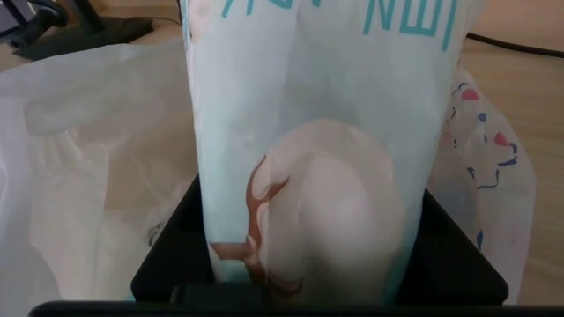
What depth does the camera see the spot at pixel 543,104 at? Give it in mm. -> Approximately 238 millimetres.
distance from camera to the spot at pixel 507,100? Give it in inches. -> Approximately 9.9 inches.
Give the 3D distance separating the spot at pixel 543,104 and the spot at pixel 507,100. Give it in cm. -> Approximately 2.4 centimetres.
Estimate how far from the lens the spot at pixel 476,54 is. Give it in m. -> Approximately 0.303 metres.
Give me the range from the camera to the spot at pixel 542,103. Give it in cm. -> Approximately 23.9 centimetres.
